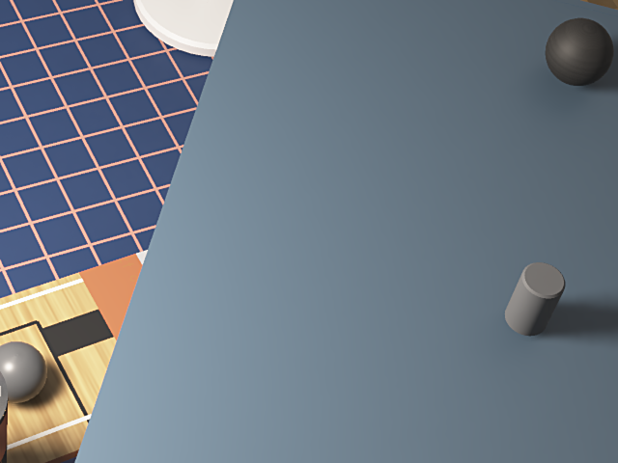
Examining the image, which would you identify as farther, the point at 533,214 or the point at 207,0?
the point at 207,0

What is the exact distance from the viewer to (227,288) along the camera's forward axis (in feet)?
2.581

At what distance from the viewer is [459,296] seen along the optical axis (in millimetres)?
808

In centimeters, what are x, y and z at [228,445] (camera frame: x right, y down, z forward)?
(-3.8, 10.1, 73.0)

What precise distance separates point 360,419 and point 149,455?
4.14 inches

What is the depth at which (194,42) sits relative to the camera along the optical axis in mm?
1222

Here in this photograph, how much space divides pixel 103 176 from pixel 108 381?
418 mm

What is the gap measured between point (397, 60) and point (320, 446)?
10.66 inches

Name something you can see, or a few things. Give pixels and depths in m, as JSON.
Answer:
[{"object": "ball", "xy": [579, 51], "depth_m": 0.891}]

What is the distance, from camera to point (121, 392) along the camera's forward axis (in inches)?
29.08

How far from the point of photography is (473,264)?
82.3 centimetres

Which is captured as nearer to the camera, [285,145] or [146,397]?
[146,397]

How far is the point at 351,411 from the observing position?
0.753 m

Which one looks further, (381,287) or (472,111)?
(472,111)

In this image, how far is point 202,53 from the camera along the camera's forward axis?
122.7 centimetres

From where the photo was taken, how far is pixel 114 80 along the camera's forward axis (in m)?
1.201

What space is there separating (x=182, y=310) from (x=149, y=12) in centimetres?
51.2

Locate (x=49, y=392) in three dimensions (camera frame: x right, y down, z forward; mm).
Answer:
(-171, 106, 1018)
